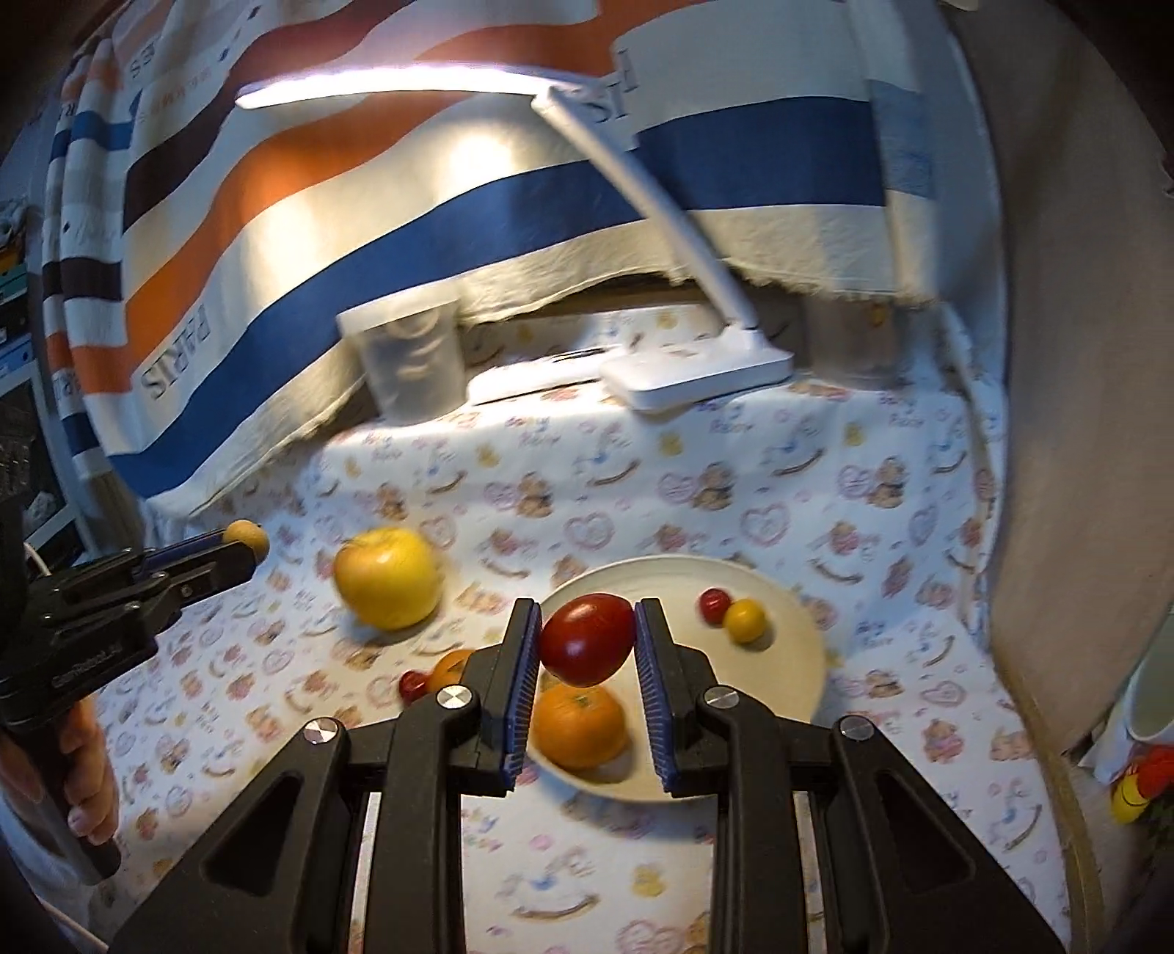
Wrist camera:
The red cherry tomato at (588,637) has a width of 3 cm.
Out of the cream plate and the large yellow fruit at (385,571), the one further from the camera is the large yellow fruit.
